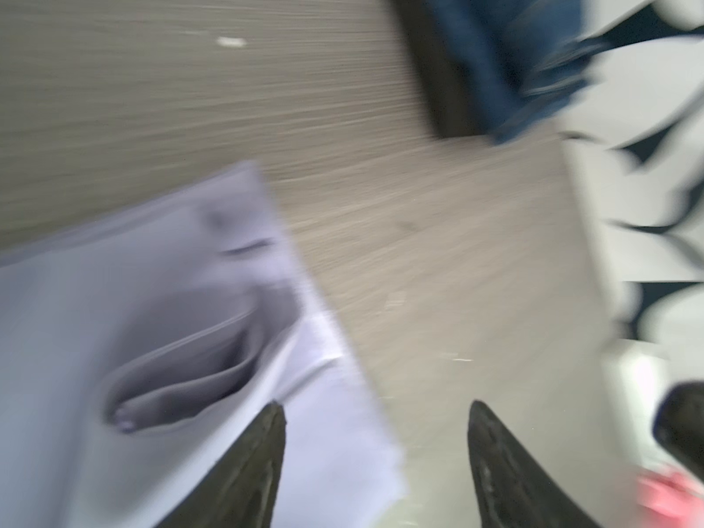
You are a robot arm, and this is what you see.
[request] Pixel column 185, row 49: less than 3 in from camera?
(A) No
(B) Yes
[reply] (A)
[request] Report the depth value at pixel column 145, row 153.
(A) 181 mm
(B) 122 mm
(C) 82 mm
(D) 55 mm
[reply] (A)
